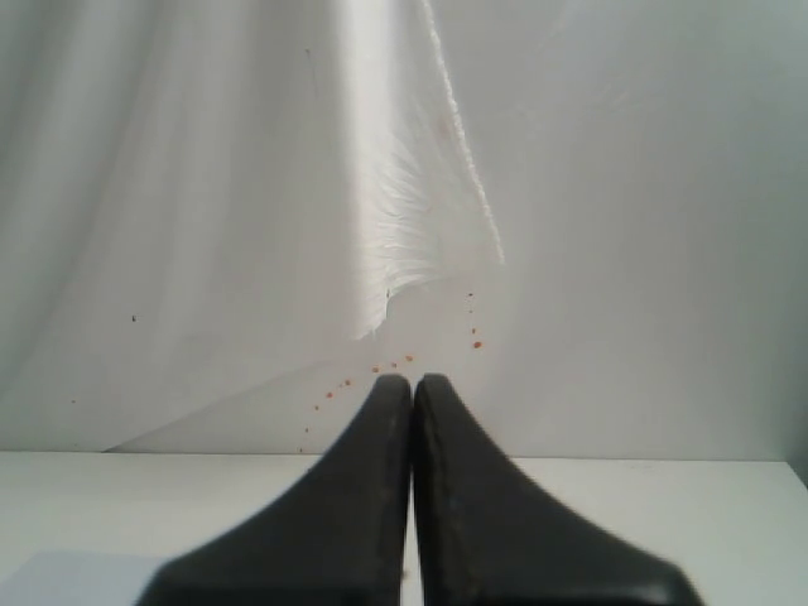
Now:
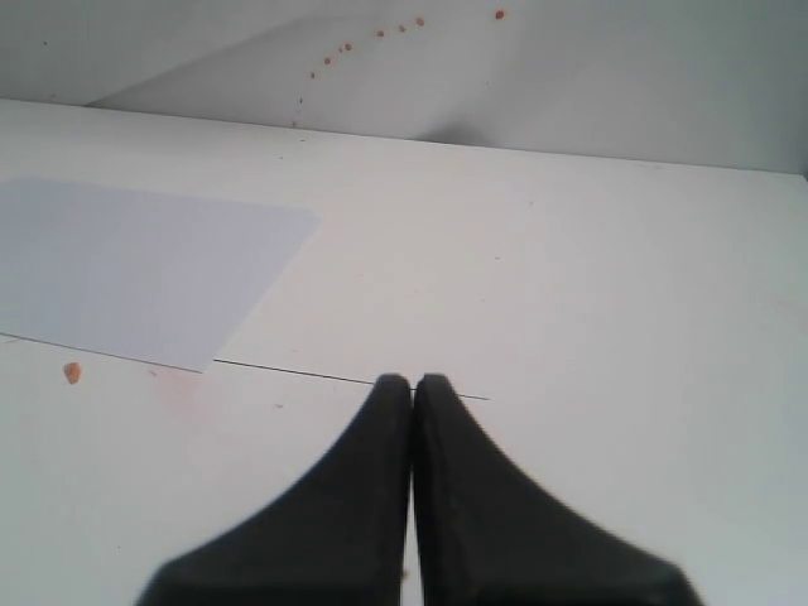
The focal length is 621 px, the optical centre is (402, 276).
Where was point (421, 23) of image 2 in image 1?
[410, 359]
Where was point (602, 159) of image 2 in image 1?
[597, 461]
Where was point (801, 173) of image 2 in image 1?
[786, 460]
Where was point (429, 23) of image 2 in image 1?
[418, 358]
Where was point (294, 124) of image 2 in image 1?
[301, 450]
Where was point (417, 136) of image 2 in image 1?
hidden
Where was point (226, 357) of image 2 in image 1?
out of view
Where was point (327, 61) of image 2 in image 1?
[329, 395]
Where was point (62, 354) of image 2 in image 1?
out of view
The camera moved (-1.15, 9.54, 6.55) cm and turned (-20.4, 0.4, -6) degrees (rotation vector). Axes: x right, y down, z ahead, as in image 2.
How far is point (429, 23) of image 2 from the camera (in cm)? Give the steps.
Same point in image 1: (418, 358)
Lens distortion: small
Without the rotation = (418, 358) rotated by (20.4, -0.4, 6) degrees = (417, 135)
Shift in y = 135 − 23 = 112 px
Pixels from centre = 135 − 276 = -141 px
Depth = (focal length × move down − pixels from centre × move ahead) / shift = (621 × 9.54 − (-141) × 6.55) / 112 = (5924.34 − (-923.55)) / 112 = 6847.89 / 112 = 61.1 cm
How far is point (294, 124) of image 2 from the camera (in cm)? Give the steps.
Same point in image 1: (301, 450)
Lens distortion: small
Without the rotation = (301, 450) rotated by (20.4, -0.4, 6) degrees = (294, 214)
Shift in y = 214 − 124 = 90 px
Pixels from centre = 214 − 276 = -62 px
Depth = (focal length × move down − pixels from centre × move ahead) / shift = (621 × 9.54 − (-62) × 6.55) / 90 = (5924.34 − (-406.1)) / 90 = 6330.44 / 90 = 70.3 cm
